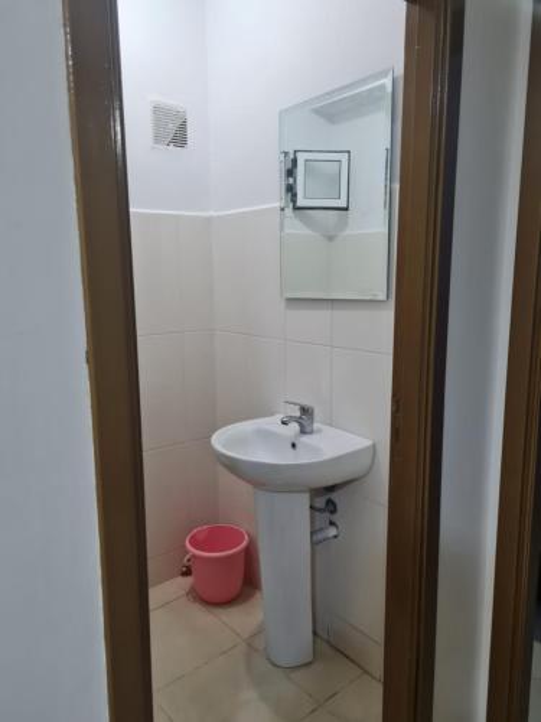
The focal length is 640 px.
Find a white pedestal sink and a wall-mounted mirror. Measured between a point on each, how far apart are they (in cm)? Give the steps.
White pedestal sink: pixel (287, 514), depth ≈ 200.7 cm
Wall-mounted mirror: pixel (338, 194), depth ≈ 201.7 cm
Difference across the image ≈ 101.7 cm
Depth difference = 201.7 - 200.7 = 1.0 cm
Straight-line distance = √(difference across the image² + depth difference²) = √(101.7² + 1.0²) = 101.7 cm
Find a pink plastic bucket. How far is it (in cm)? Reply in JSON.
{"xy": [218, 560], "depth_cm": 234.1}
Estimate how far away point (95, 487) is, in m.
1.07
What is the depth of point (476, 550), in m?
1.66
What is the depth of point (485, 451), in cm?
162.9
